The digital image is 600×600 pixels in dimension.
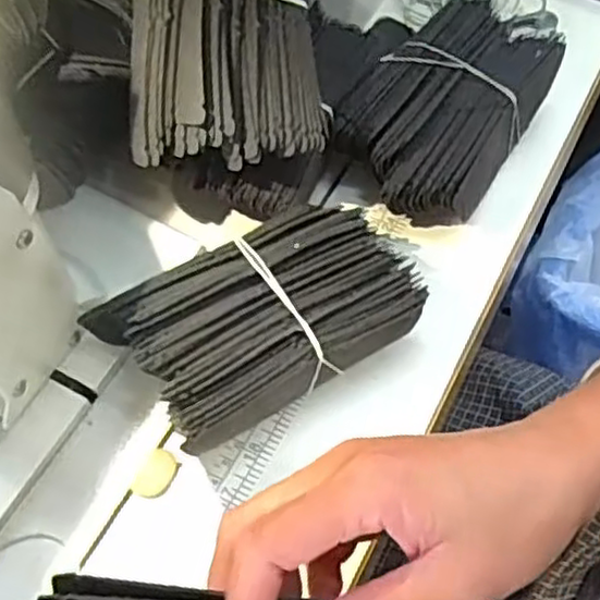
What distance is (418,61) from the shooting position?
42.3cm

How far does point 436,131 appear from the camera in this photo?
0.40 metres

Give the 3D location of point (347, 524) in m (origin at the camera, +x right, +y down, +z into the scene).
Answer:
(0.015, 0.072, 0.242)

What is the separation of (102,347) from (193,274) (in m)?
0.07

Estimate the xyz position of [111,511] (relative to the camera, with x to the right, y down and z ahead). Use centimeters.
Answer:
(-8.6, 9.7, 35.7)

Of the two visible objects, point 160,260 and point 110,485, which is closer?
point 110,485

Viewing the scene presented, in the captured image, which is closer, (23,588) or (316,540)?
(316,540)

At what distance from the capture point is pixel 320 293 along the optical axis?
0.35 meters

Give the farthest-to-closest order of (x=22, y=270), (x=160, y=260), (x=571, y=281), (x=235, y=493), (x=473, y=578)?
(x=571, y=281), (x=160, y=260), (x=235, y=493), (x=22, y=270), (x=473, y=578)

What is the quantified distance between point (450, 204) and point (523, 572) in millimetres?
203

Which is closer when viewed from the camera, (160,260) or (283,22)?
(283,22)

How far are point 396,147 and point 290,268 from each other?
0.09m

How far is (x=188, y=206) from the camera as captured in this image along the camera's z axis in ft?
1.44

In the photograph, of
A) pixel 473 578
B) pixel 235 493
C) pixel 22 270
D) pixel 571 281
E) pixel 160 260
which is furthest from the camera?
pixel 571 281

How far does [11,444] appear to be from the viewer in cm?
36.1

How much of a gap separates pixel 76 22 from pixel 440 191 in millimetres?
205

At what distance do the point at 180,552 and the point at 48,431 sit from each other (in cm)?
8.5

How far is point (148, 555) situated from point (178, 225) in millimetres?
178

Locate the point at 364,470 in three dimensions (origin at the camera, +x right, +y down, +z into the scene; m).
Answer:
(0.021, 0.055, 0.244)

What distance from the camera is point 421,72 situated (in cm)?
42.0

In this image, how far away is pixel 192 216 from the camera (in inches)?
17.20

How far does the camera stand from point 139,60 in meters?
0.36

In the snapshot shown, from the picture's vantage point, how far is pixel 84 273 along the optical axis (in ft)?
1.31
